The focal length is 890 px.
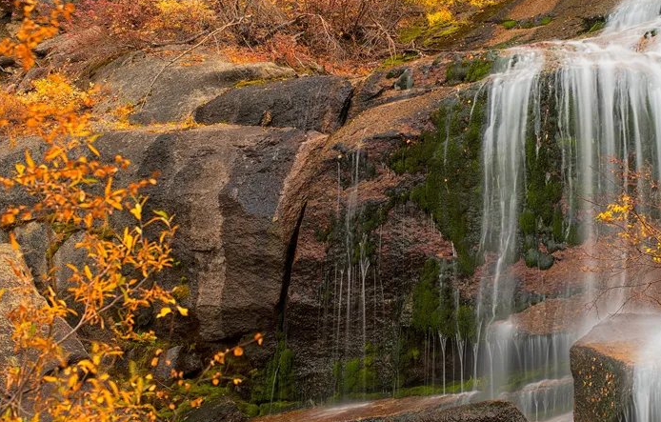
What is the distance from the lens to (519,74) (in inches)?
466

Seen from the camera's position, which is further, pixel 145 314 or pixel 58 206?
pixel 145 314

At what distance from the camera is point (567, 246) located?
1073 centimetres

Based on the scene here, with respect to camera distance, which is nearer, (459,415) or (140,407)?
(140,407)

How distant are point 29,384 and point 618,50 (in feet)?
34.7

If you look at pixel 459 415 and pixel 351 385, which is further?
pixel 351 385

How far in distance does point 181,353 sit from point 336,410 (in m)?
2.03

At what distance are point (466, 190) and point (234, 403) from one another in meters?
3.75

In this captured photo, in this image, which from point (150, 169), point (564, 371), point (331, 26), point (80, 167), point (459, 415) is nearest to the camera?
point (80, 167)

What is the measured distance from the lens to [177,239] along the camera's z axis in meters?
11.6

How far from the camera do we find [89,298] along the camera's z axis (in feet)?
15.7

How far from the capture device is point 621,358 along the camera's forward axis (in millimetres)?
8277

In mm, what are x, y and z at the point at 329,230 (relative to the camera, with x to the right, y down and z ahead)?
(-4, 233, 11352)

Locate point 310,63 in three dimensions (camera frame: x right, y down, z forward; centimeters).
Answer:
(-33, -255, 1547)

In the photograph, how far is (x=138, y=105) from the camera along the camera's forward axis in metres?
14.2

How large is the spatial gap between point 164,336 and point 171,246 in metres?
1.11

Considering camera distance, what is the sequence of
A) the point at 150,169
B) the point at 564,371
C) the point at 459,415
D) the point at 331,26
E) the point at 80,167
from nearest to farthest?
1. the point at 80,167
2. the point at 459,415
3. the point at 564,371
4. the point at 150,169
5. the point at 331,26

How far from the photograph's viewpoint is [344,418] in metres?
9.80

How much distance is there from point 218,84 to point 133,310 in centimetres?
931

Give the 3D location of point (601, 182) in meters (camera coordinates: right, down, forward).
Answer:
(3.35, -0.34, 10.77)

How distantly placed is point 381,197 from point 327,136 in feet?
4.17

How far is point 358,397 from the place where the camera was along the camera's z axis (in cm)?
1099

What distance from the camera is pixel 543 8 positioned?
57.6ft
